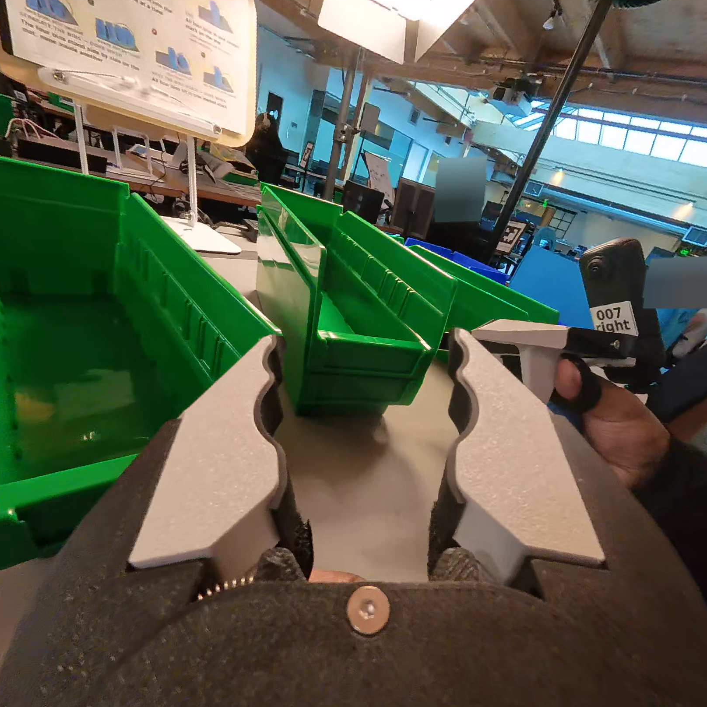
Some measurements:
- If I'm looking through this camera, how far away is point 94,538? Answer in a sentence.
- In camera coordinates, point 94,538 has a depth of 2.5 inches.
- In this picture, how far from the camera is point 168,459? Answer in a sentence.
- From the viewpoint of this photo, point 168,459 is 3.1 inches away.
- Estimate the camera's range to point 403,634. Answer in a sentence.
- The distance between the camera and point 403,634 comes out to 1.8 inches.
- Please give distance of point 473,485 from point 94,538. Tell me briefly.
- Straight-line distance, point 473,485 to point 94,538: 2.8 inches.
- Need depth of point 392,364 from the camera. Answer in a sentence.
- The distance from the camera to point 392,364 is 10.2 inches.
